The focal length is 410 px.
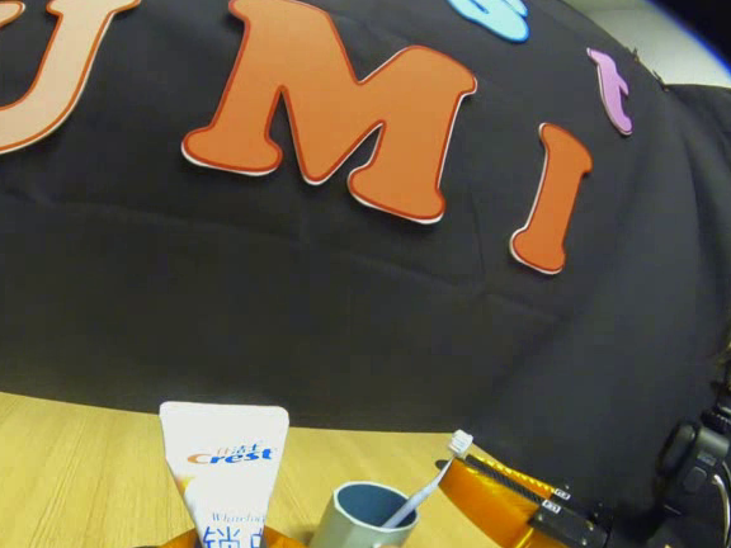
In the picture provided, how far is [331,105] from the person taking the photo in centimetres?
49.8

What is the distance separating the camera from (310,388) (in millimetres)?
596

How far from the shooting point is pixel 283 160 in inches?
19.27

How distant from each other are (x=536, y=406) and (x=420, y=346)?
41.4 cm

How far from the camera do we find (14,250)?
361 millimetres

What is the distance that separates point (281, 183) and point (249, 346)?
258 millimetres

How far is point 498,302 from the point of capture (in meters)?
0.711

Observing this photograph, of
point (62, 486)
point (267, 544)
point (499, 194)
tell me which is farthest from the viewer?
point (499, 194)

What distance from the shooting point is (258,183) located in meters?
0.485

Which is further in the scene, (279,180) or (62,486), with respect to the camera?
(279,180)

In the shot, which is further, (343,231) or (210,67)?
(343,231)

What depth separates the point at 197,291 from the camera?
48.6cm

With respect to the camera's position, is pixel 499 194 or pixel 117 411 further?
pixel 499 194

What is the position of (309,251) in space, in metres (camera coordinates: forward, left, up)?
(0.540, 0.074, 0.034)

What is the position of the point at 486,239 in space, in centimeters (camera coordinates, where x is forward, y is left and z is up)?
(66.2, -20.5, 7.2)

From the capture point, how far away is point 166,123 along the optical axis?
0.414m

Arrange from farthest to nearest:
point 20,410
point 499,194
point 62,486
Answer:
point 499,194 > point 20,410 > point 62,486

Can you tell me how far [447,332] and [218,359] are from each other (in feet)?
1.239

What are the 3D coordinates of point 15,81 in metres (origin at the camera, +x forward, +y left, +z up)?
(0.311, 0.374, 0.310)

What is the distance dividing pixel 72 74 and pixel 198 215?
270mm

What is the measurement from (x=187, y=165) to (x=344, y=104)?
0.737 feet

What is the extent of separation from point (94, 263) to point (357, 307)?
1.204 ft

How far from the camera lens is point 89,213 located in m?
0.397
